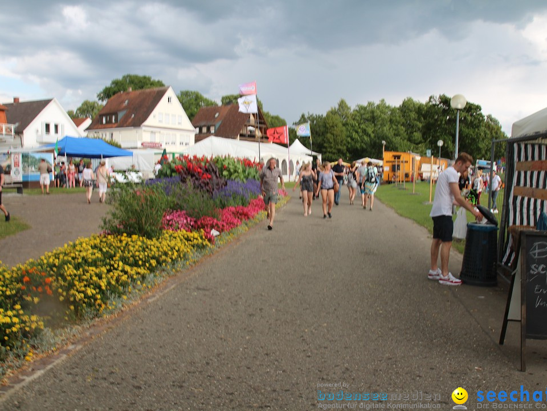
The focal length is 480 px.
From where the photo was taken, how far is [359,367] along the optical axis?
154 inches

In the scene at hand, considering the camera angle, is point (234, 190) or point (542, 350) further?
point (234, 190)

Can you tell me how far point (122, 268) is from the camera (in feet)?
20.4

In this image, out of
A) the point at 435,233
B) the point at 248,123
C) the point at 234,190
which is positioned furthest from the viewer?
the point at 248,123

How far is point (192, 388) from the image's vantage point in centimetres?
356

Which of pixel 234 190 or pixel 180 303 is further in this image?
pixel 234 190

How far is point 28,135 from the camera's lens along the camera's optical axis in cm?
5646

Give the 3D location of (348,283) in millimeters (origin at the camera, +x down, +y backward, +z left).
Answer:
(1091, -6634, -1051)

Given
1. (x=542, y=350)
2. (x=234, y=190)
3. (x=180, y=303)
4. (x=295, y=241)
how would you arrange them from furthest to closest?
1. (x=234, y=190)
2. (x=295, y=241)
3. (x=180, y=303)
4. (x=542, y=350)

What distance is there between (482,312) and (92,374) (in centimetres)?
415

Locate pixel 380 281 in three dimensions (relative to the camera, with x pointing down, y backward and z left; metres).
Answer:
(1.08, -6.79, -1.53)

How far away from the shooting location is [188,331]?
4740 millimetres

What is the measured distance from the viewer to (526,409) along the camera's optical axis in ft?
10.8

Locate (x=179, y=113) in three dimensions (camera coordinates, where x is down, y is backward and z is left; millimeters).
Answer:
(-13074, -68269, 13396)

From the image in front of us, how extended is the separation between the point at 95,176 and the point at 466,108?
1777 inches

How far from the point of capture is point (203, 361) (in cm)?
404

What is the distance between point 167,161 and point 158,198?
6112 millimetres

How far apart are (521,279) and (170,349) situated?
315 cm

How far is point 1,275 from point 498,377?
5122mm

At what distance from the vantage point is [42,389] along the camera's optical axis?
3532mm

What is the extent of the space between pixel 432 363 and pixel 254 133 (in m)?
71.9

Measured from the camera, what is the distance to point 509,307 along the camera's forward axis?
14.4 ft

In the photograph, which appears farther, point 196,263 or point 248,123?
point 248,123
